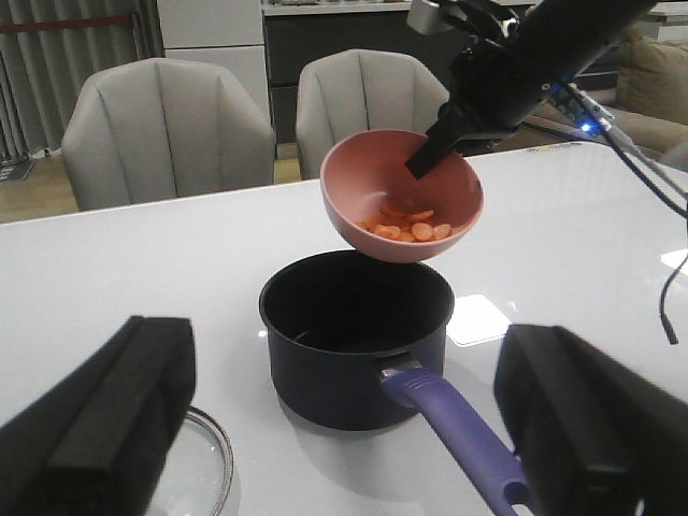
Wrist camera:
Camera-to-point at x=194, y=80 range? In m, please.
1.31 metres
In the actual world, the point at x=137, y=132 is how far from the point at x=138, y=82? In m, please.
0.12 metres
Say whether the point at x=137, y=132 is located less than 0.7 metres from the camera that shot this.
nope
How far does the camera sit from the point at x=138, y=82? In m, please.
1.28 metres
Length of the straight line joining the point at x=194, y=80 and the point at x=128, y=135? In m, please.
0.21 metres
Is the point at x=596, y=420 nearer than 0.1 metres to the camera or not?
yep
